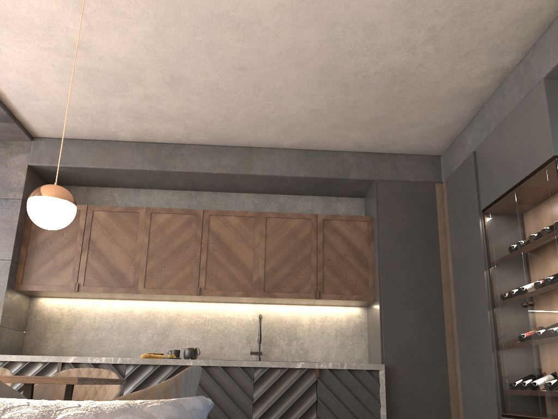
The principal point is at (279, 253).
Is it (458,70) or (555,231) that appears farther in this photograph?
(458,70)

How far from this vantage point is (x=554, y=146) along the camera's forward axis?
3061 mm

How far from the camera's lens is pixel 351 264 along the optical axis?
4712 millimetres

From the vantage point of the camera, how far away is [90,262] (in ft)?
15.0

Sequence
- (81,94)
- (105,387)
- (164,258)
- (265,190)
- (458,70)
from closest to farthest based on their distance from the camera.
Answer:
1. (105,387)
2. (458,70)
3. (81,94)
4. (164,258)
5. (265,190)

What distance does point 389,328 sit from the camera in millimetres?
4405

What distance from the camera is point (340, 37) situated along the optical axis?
330 centimetres

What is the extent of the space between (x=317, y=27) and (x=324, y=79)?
569 millimetres

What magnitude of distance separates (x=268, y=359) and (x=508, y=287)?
2309 mm

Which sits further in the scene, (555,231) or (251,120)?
(251,120)

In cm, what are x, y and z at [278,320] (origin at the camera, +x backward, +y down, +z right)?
(-488, 68, -1)

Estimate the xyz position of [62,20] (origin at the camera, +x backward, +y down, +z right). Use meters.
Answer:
(-3.19, -1.55, -1.43)

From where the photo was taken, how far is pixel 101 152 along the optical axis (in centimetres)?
472

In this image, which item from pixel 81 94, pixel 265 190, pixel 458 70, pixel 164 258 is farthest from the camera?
pixel 265 190

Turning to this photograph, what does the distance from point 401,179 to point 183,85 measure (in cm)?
229

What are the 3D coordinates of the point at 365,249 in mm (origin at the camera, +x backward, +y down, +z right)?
(-4763, -46, 860)

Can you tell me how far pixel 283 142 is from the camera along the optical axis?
4.72m

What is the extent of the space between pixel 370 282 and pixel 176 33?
276 cm

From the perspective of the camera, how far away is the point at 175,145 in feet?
15.7

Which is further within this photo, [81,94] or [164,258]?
[164,258]

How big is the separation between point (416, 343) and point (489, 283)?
35.3 inches

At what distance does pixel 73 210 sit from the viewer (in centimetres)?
253

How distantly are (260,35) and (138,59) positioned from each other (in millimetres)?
955
